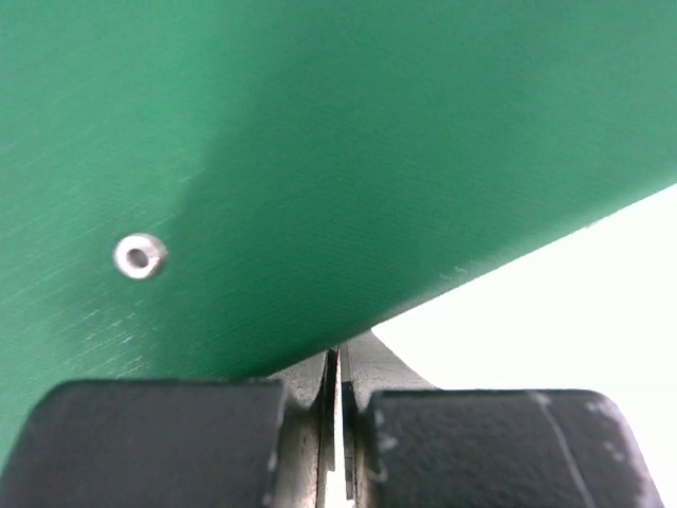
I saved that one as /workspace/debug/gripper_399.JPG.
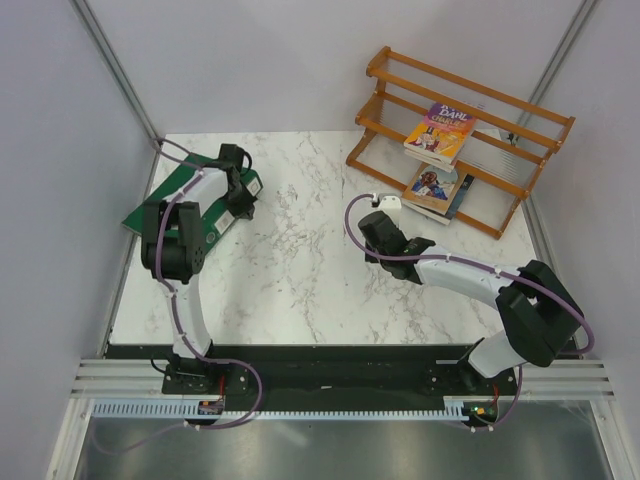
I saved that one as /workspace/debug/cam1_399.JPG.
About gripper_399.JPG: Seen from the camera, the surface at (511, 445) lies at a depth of 32 mm.
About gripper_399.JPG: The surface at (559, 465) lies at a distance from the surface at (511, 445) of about 4 mm.
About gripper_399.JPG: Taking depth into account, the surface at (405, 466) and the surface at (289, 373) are 54 mm apart.
